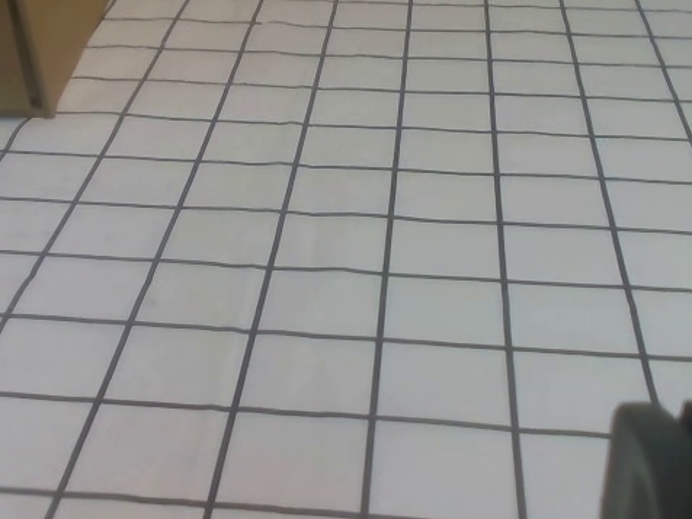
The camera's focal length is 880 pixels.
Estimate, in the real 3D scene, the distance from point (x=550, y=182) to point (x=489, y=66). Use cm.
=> 11.8
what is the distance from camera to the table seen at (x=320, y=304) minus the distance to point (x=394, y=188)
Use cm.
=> -6.4
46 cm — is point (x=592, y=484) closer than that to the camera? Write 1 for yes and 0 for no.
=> 1
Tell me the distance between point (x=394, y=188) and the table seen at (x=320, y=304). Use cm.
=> 8.8
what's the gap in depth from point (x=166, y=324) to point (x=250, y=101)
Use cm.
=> 13.7
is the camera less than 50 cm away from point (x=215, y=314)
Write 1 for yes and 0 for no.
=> 1
